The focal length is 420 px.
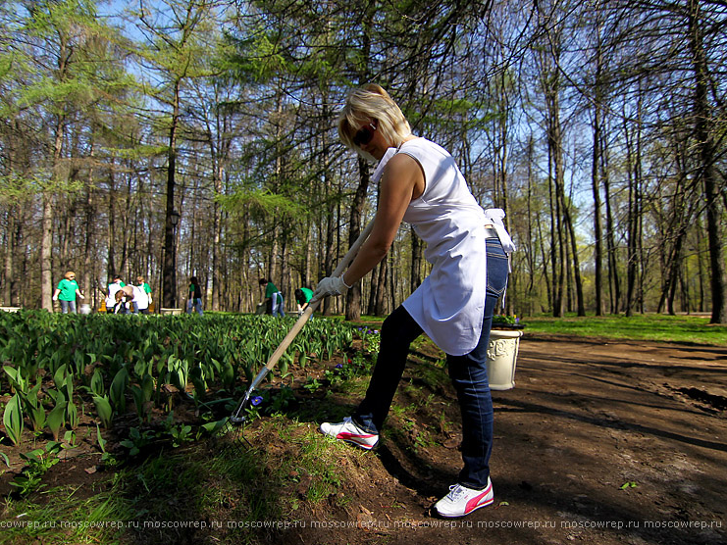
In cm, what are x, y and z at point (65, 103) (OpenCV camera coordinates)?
(-972, -552, 1363)

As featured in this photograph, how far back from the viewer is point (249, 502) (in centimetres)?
156

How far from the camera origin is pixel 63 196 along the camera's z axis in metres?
14.1

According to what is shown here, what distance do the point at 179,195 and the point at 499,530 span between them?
2861 cm

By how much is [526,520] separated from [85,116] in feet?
58.5

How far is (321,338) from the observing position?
3.80 metres

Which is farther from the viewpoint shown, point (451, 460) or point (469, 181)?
point (469, 181)

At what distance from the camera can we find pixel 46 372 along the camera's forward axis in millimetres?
2952

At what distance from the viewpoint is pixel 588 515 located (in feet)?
5.59

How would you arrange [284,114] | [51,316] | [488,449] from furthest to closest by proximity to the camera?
[284,114]
[51,316]
[488,449]

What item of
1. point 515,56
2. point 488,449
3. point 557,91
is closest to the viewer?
point 488,449

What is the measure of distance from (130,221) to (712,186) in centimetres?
3217

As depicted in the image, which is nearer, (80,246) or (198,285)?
(198,285)

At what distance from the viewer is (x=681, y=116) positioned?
13.8 feet

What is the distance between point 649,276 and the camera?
4.30 metres

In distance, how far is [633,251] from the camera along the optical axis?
13.6 feet

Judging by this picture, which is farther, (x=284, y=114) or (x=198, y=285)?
(x=284, y=114)

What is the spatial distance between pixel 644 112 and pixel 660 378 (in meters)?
2.81

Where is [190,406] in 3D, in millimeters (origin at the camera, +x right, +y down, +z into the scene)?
(-972, 754, 2348)

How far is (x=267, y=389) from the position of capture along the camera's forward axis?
2.55 m

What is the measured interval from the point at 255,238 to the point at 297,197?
1.67 meters

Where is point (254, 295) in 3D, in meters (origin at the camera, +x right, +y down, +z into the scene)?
(-11.42, 2.42, 43.69)

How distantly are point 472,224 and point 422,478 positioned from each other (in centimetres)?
128
